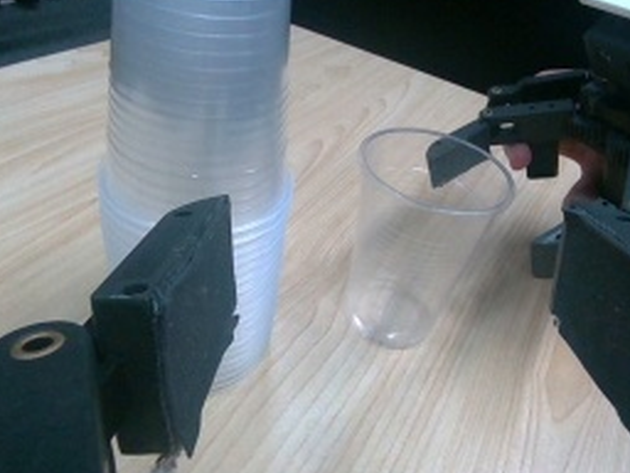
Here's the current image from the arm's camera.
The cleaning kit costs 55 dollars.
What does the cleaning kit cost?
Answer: The cleaning kit costs 55 dollars.
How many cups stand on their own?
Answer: Just one.
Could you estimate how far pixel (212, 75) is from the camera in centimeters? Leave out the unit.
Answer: 15.6
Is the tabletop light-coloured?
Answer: Yes, it is.
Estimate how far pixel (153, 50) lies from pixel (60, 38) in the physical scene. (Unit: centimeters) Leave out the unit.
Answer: 208.8
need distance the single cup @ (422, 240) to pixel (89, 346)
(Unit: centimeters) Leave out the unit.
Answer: 17.5
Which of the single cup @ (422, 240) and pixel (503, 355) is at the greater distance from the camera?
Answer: pixel (503, 355)
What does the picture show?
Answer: A stack of clear plastic cups and one separate cup stand on a light wood-grain table, with black gripper parts around them.
